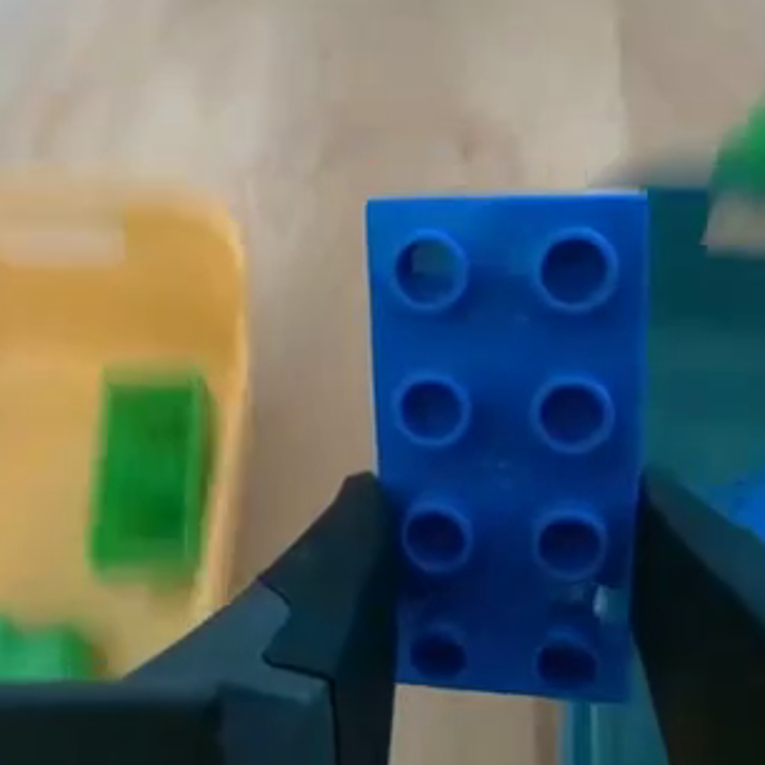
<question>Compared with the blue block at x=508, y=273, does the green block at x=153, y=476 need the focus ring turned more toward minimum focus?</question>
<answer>no</answer>
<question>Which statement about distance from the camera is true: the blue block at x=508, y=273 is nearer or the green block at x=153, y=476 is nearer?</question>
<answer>the blue block is nearer</answer>
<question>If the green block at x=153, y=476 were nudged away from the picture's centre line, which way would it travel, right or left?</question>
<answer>left</answer>
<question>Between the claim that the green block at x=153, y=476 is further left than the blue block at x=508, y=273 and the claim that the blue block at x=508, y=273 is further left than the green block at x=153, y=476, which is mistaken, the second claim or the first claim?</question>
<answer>the second claim</answer>
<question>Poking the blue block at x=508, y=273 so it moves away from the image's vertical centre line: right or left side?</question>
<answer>left</answer>
